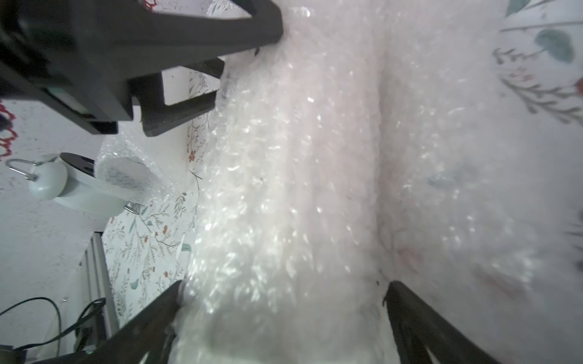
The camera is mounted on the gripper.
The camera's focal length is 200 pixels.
Tell me how far the end effector's fingertips are from the bubble-wrapped roll located at x=126, y=176. Answer: 0.304 m.
